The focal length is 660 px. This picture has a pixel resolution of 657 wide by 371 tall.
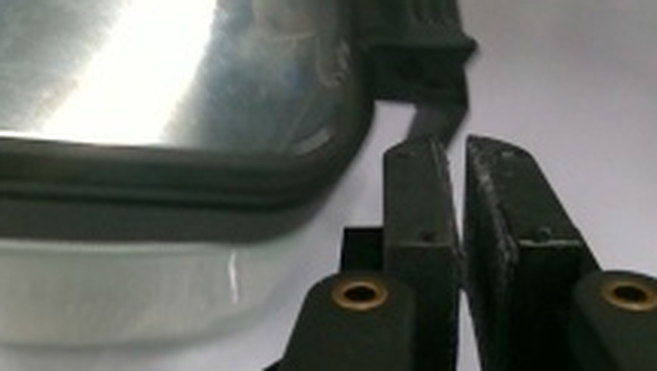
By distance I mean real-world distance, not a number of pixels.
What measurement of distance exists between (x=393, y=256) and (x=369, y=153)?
0.397 ft

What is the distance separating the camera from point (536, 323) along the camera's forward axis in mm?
79

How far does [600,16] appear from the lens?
24.6 centimetres

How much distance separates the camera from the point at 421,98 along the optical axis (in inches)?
3.69

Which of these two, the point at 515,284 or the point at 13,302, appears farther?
the point at 13,302

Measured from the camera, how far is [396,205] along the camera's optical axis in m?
0.087

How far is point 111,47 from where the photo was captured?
3.55 inches

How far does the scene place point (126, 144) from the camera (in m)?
0.085

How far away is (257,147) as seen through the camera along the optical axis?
3.48 inches

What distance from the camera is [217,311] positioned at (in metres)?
0.157

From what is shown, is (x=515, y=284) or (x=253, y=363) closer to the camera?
(x=515, y=284)

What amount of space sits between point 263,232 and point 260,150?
0.013 meters

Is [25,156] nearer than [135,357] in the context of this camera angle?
Yes

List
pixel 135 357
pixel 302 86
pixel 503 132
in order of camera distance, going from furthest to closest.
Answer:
1. pixel 503 132
2. pixel 135 357
3. pixel 302 86

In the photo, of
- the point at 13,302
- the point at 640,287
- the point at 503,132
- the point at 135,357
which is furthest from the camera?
the point at 503,132

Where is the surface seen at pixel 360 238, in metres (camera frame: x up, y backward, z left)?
(-0.008, -0.094, -0.005)

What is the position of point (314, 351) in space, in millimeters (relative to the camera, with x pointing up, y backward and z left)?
(-16, -65, 1)

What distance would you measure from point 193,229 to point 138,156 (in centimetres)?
1.4

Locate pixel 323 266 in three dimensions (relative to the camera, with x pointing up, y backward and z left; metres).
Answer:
(-0.022, -0.178, 0.001)

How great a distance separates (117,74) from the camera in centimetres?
8.9

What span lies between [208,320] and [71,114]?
0.279 feet

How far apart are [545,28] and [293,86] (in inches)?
6.78
